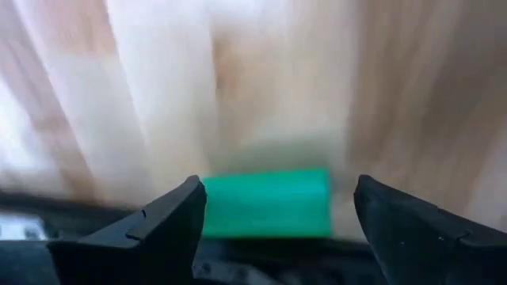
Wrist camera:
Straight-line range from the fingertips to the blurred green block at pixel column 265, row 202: 0.8 centimetres.
